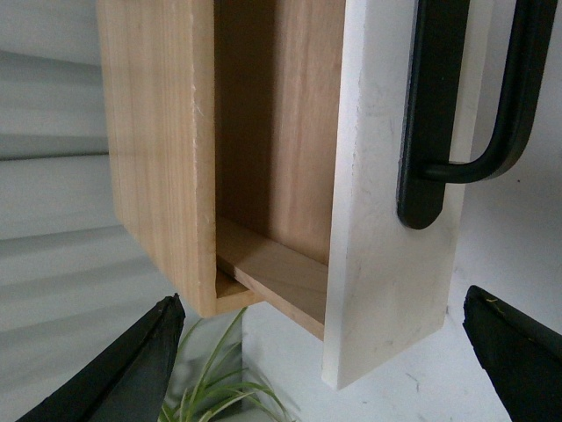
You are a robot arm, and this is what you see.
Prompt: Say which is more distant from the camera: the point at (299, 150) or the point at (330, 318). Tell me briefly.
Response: The point at (299, 150) is further.

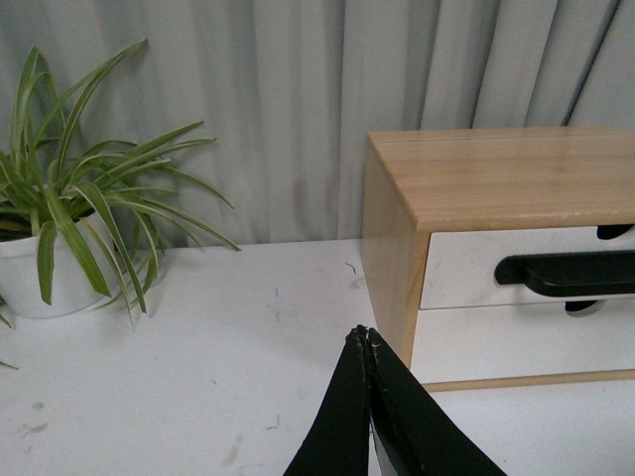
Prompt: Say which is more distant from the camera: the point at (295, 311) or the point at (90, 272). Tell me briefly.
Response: The point at (295, 311) is further.

